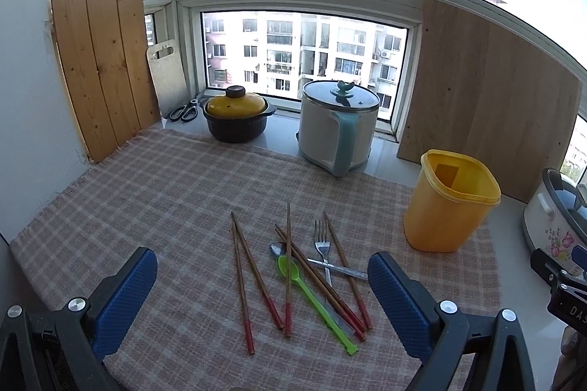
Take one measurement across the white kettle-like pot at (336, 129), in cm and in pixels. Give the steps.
Physical size ≈ 16.0 cm
Opposite edges: (299, 119), (373, 136)
Size in pixels = sqrt((373 - 299)^2 + (136 - 119)^2) = 76 px
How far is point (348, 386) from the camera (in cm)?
21.4
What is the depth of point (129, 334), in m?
0.264
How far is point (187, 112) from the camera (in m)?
0.757
